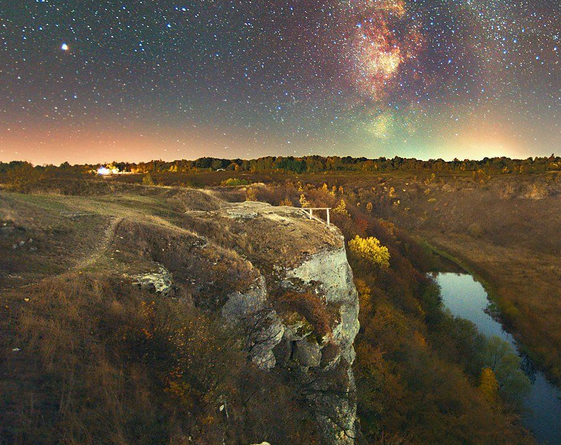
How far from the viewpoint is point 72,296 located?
378 inches

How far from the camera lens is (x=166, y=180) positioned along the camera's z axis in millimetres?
68442

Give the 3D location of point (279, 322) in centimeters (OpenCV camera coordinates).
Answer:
(14, 339, 1326)

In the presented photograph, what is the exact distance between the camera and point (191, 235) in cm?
1613

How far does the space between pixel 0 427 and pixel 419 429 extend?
73.8 ft

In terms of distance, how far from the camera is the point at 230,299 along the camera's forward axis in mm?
12603

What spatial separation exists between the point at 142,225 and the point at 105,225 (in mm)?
1285

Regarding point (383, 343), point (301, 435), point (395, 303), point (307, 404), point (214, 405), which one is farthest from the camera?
point (395, 303)

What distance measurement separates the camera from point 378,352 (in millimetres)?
24437

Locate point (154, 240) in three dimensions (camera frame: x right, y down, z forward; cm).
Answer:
(-439, 62, 1502)

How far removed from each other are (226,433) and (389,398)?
18.3 meters

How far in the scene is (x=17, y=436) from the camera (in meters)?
6.33

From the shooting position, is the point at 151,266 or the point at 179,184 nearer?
the point at 151,266

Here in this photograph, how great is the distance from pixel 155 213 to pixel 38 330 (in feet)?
44.2

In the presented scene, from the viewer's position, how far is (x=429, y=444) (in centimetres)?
2135

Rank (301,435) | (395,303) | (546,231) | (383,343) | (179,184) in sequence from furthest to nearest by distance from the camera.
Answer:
(546,231), (179,184), (395,303), (383,343), (301,435)

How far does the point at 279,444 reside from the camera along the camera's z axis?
9.74m

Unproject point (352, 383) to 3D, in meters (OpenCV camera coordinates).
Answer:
(3.77, 7.90, 18.62)

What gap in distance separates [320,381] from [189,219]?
9.90 metres

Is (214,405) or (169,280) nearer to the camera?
(214,405)

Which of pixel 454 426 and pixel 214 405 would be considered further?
pixel 454 426

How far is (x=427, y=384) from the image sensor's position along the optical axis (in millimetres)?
25651

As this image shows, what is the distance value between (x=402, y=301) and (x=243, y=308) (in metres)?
29.0
